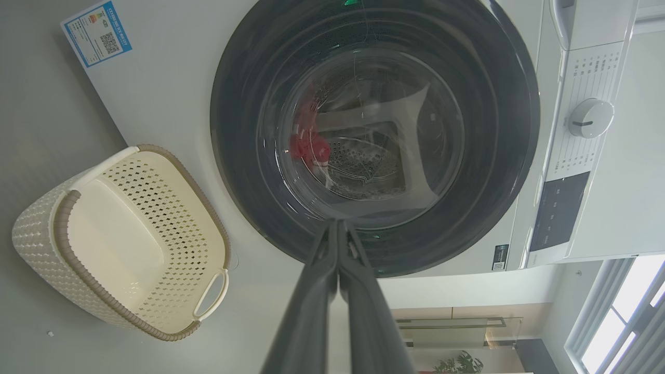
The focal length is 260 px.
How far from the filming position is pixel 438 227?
1.314ft

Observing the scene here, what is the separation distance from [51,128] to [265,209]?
330 mm

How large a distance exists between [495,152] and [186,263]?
1.751 ft

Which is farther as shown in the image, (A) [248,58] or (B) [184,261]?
(B) [184,261]

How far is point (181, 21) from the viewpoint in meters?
0.311

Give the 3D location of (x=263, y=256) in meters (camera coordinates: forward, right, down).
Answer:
(0.512, -0.135, 0.149)

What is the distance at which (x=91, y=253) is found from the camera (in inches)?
15.16

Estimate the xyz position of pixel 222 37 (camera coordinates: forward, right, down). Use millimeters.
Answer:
(318, -136, -182)

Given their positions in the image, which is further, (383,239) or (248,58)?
(383,239)

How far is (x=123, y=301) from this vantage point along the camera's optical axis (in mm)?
409

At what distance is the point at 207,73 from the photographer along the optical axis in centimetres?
34.1

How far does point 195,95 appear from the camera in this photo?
35.8 centimetres

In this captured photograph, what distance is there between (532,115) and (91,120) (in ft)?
2.040

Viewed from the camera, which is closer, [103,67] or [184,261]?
[103,67]

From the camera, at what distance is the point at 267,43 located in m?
0.303

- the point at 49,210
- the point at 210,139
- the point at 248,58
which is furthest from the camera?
the point at 210,139

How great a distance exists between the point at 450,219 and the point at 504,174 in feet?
0.326

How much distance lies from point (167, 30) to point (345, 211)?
14.35 inches

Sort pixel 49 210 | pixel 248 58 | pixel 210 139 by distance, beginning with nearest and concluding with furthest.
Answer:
pixel 49 210 → pixel 248 58 → pixel 210 139

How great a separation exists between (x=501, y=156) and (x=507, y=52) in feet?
0.412

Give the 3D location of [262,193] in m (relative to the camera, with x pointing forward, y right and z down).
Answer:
(0.401, -0.108, 0.019)

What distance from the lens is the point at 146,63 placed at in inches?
13.39

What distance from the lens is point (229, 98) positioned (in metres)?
0.328
